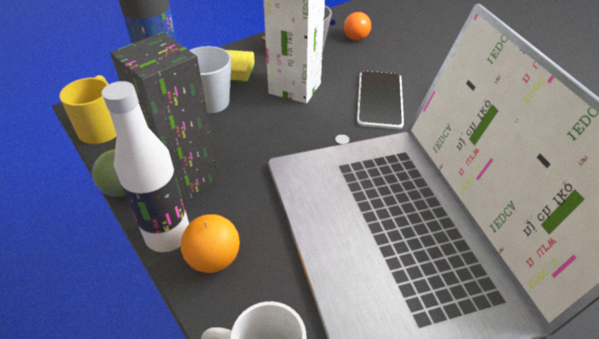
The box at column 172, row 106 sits 0.52 meters from the camera.
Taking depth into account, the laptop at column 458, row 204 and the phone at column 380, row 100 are 0.25 meters apart.
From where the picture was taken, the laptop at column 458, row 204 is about 0.62 meters away.
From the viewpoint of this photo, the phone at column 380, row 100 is 0.79 meters away.
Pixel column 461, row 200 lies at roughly 0.61 meters from the camera.
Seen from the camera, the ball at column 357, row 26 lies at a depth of 0.91 meters.
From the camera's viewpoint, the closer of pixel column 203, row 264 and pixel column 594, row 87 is pixel column 203, row 264.
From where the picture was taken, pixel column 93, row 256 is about 1.64 meters away.
